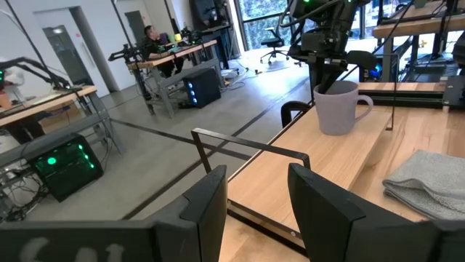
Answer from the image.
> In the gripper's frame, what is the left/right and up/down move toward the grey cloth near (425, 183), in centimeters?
29 right and 14 down
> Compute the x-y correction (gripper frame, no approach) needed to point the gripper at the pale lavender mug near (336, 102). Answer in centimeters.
20 right and 5 down
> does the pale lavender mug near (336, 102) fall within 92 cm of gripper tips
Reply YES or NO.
YES.
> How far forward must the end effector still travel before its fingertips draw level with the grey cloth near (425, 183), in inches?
9
